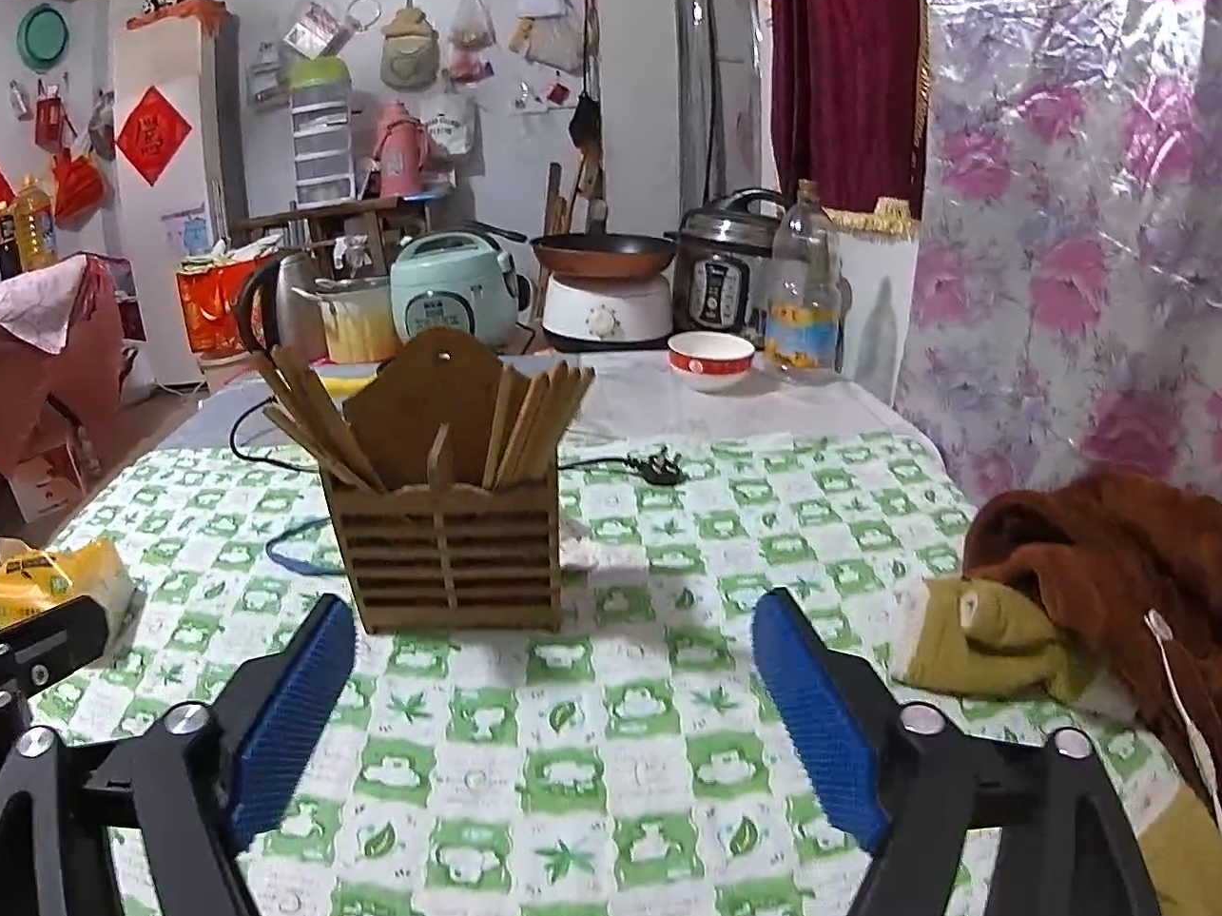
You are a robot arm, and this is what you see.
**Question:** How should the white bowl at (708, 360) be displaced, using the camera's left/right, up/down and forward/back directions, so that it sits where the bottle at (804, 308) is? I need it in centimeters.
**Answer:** 14.9 cm right, 8.1 cm up and 1.6 cm forward

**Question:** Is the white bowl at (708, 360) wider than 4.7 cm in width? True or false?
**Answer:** True

